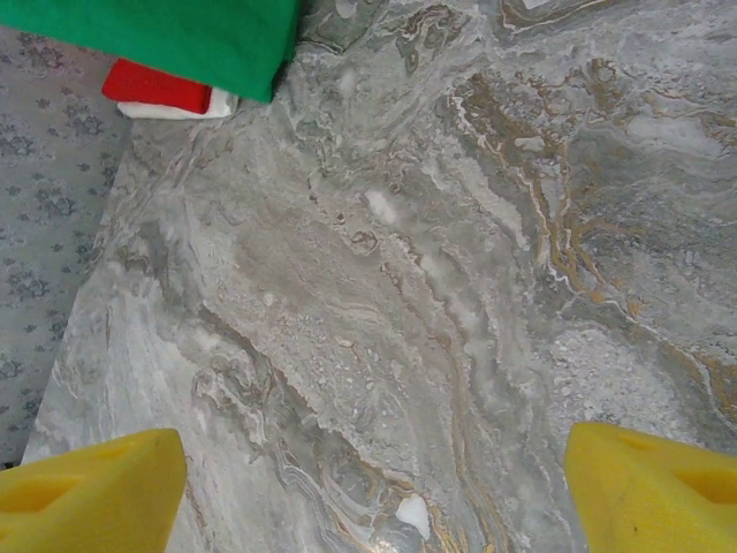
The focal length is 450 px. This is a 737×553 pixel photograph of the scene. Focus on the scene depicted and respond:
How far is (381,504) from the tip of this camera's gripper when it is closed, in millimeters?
176

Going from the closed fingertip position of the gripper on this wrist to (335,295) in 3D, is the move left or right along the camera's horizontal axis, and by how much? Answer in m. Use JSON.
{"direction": "left", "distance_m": 0.024}

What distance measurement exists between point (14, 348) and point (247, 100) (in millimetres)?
481

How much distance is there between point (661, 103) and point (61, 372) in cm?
64.1

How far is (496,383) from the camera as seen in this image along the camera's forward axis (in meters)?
0.221

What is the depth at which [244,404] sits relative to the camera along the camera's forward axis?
0.329 m

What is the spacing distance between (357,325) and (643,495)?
0.217 metres

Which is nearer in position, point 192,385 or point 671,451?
point 671,451

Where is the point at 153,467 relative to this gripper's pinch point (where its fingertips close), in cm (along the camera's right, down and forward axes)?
(-4.1, 0.0, -1.0)

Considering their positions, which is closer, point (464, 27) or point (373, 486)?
point (373, 486)

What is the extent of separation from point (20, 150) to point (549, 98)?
0.619 m

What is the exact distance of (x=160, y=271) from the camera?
0.444 m

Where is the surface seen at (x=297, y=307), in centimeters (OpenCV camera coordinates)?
(-5.1, 2.1, 31.6)

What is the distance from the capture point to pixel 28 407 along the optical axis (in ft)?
2.042

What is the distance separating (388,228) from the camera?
0.924 feet

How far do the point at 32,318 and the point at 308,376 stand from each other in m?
0.517

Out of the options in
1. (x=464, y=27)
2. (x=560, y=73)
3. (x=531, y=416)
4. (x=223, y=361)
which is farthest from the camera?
(x=223, y=361)

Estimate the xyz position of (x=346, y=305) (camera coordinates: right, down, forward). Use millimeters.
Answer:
(-15, 18, 289)

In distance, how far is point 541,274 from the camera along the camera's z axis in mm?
218

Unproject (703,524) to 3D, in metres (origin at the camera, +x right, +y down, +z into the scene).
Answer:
(0.043, 0.032, 0.058)

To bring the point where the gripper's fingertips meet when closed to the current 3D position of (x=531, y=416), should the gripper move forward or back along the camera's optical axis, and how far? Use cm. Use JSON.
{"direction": "forward", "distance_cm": 11.4}

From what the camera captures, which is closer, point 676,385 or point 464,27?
point 676,385

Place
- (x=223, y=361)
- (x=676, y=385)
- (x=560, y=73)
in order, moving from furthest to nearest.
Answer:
(x=223, y=361) → (x=560, y=73) → (x=676, y=385)

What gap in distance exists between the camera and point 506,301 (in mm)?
226

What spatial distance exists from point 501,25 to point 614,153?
0.110m

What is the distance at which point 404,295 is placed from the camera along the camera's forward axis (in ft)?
0.866

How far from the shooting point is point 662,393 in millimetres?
179
